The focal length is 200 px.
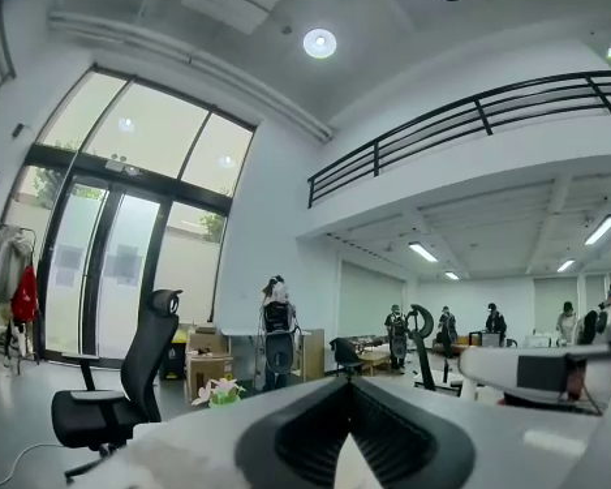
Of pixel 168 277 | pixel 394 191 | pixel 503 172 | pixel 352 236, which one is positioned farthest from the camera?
pixel 352 236

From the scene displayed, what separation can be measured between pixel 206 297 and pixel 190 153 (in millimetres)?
2323

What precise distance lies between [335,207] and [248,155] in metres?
1.909

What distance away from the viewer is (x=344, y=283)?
159.93 inches

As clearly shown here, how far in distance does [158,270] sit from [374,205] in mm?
3020

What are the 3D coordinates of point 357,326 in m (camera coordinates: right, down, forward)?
(1.137, 1.834, 4.022)

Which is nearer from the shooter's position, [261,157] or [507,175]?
[507,175]

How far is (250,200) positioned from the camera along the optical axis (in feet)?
10.794

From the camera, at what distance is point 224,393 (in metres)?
0.399

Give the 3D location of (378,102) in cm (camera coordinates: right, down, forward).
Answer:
(121.6, -267.3, 314.8)

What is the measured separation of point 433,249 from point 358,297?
1.950 meters

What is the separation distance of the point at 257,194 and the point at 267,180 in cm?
35.8

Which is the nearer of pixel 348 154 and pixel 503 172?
pixel 503 172

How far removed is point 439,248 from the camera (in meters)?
3.357

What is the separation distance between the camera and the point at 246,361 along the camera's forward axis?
230.5cm

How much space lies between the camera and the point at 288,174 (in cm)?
376.7

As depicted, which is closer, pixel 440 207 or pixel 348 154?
pixel 440 207

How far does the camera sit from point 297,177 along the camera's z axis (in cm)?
386.3

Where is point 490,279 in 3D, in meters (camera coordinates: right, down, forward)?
(4.897, 0.782, 3.796)

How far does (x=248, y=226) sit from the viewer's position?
317.8cm

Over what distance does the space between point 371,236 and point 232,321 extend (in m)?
2.844

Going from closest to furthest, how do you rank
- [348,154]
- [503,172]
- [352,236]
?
[503,172] → [348,154] → [352,236]

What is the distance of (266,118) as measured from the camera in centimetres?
364.2
